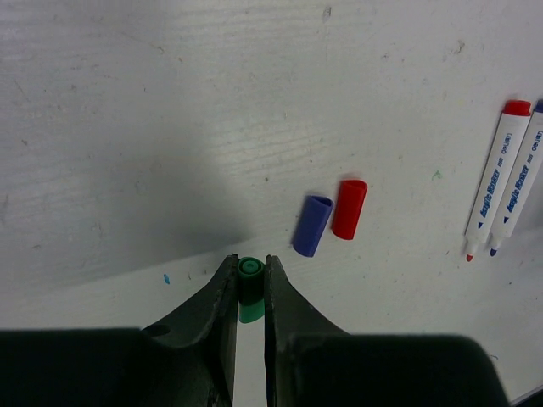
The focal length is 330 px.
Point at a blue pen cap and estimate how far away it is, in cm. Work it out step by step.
Pixel: (317, 207)
Endpoints: (298, 221), (323, 229)
Size in pixels = sqrt((323 - 298)**2 + (229 - 221)**2) = 26 px
Real size ~ 1.3 cm
Depth = focal length * real size / size in pixels = 330 * 1.3 / 26 = 16.5 cm
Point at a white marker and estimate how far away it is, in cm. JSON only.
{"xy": [515, 114], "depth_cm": 18.1}
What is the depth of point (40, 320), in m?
0.142
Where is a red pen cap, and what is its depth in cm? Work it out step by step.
Pixel: (353, 190)
Endpoints: (341, 237), (355, 180)
Size in pixels = sqrt((355 - 341)**2 + (237 - 180)**2) = 59 px
Real size ~ 3.1 cm
Depth = focal length * real size / size in pixels = 330 * 3.1 / 59 = 17.3 cm
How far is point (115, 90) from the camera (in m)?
0.114
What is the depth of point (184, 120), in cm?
12.6
